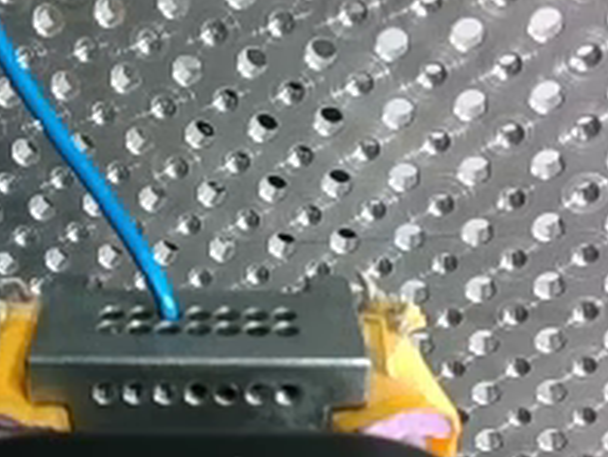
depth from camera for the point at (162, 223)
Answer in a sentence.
I'd estimate 11.9in.
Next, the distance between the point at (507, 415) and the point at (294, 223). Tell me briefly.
approx 3.9in
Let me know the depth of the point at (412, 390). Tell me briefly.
Around 4.7in.
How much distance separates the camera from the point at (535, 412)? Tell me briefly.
Around 12.5in.
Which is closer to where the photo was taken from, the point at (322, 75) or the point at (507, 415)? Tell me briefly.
The point at (322, 75).
